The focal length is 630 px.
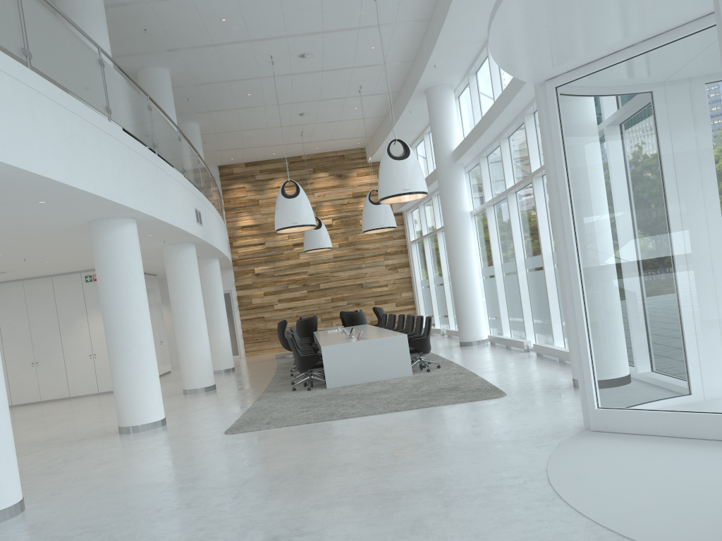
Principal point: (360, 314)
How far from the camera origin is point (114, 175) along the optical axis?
799cm

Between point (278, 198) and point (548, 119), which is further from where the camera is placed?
point (278, 198)

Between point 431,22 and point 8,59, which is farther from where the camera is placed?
point 431,22

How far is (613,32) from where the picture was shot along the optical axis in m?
4.57

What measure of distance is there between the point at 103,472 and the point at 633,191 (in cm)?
586

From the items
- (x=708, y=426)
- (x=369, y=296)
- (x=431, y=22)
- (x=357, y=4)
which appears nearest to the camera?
(x=708, y=426)

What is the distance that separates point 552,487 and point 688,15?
3463 mm

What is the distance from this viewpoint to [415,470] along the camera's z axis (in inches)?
201

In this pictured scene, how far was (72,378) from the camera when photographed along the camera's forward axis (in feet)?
50.6

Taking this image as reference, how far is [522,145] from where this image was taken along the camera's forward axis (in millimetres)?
11603

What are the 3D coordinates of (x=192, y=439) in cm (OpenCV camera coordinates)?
(-213, 158, 787)

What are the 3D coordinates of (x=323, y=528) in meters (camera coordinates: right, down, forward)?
(-0.24, 1.41, 4.09)

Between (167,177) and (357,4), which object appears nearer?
(167,177)

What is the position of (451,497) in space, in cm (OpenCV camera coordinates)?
(63, 128, 434)

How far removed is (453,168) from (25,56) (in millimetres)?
10029

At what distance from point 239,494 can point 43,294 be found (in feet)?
40.8

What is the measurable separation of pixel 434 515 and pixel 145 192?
6.95m

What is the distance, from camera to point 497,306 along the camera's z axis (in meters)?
14.7

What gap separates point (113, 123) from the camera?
901cm

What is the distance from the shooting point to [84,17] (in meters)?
8.85

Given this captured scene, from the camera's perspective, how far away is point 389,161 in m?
10.7

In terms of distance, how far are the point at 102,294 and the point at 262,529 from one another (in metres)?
5.90

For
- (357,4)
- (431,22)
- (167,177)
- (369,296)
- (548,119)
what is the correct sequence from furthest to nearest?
(369,296) > (431,22) > (357,4) > (167,177) > (548,119)
